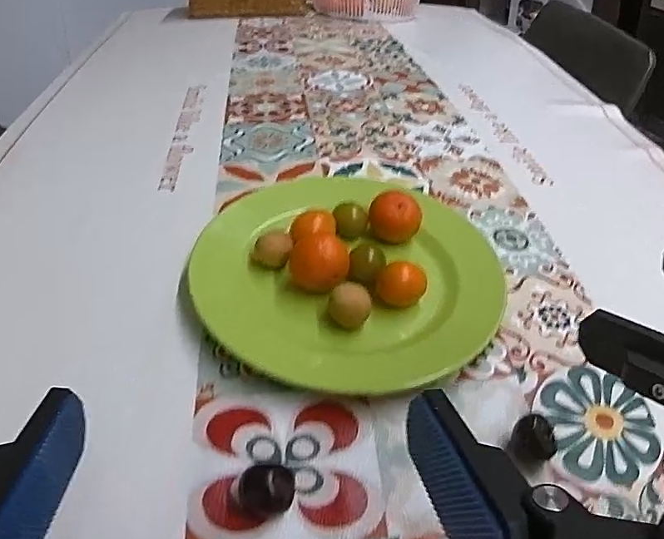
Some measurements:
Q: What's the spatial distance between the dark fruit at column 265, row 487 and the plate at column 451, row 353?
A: ~135 mm
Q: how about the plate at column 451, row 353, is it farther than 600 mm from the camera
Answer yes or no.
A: no
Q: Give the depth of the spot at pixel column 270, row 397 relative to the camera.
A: Estimated at 287 mm.
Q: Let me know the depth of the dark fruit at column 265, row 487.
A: Close to 223 mm.
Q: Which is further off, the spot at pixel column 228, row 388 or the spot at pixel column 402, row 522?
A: I think the spot at pixel column 228, row 388.
